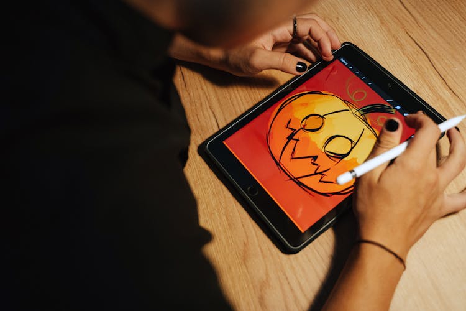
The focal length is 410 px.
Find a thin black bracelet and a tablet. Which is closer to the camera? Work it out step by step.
Thin black bracelet: at (384, 248), depth: about 44.8 cm
Tablet: at (312, 143), depth: about 51.0 cm
Depths: 44.8 < 51.0
Answer: thin black bracelet
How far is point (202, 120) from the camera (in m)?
0.560
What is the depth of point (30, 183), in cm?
29.9
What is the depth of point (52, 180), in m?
0.301
